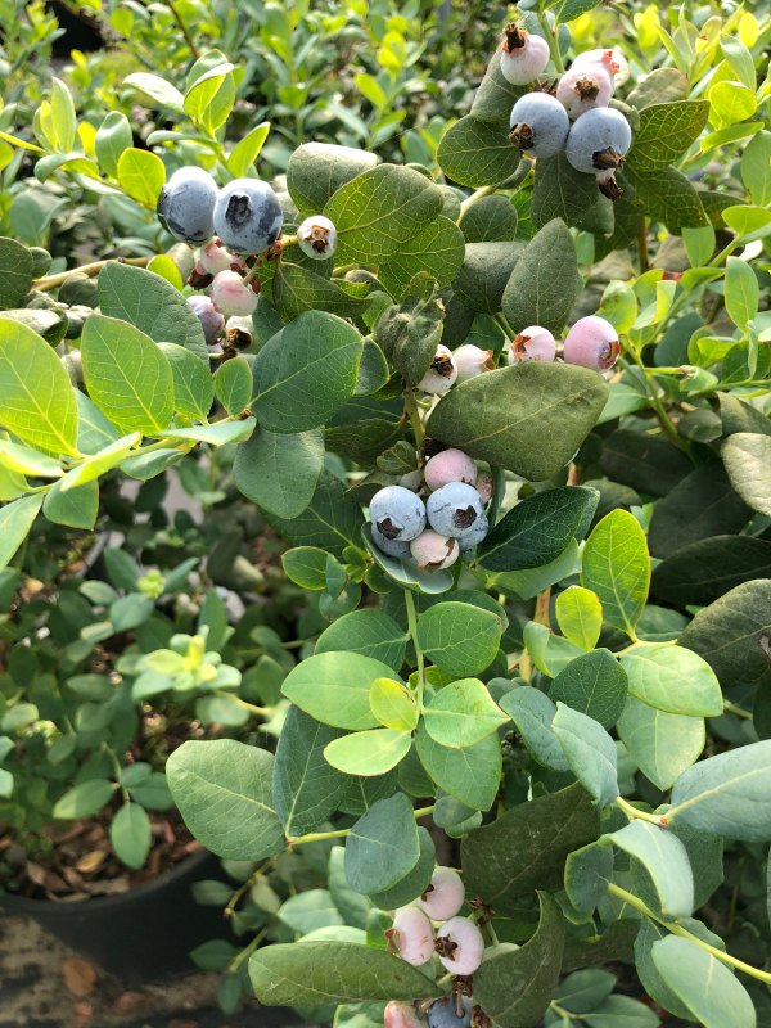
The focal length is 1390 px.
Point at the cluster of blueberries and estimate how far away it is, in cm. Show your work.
Pixel: (231, 244)
Edges: (202, 168), (248, 343)
Apparent size = √((248 − 202)² + (343 − 168)²) = 181 px
True size ≈ 3.7 cm
Distance from the camera = focal length × true size / apparent size = 1390 × 3.7 / 181 = 28.4 cm
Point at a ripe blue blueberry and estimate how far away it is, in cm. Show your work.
Pixel: (188, 204)
Edges: (186, 242), (190, 166)
Apparent size = √((190 − 186)² + (242 − 166)²) = 76 px
True size ≈ 1.6 cm
Distance from the camera = focal length × true size / apparent size = 1390 × 1.6 / 76 = 29.3 cm
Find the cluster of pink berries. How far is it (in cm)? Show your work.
Pixel: (567, 107)
Edges: (505, 28), (620, 194)
Apparent size = √((620 − 505)² + (194 − 28)²) = 202 px
True size ≈ 4.4 cm
Distance from the camera = focal length × true size / apparent size = 1390 × 4.4 / 202 = 30.3 cm
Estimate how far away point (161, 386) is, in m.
0.264
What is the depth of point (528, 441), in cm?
27.5
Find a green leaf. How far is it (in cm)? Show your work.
Pixel: (333, 975)
Edges: (249, 972), (436, 986)
Apparent size = √((436 − 249)² + (986 − 972)²) = 188 px
True size ≈ 3.8 cm
Distance from the camera = focal length × true size / apparent size = 1390 × 3.8 / 188 = 28.1 cm
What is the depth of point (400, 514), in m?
0.276
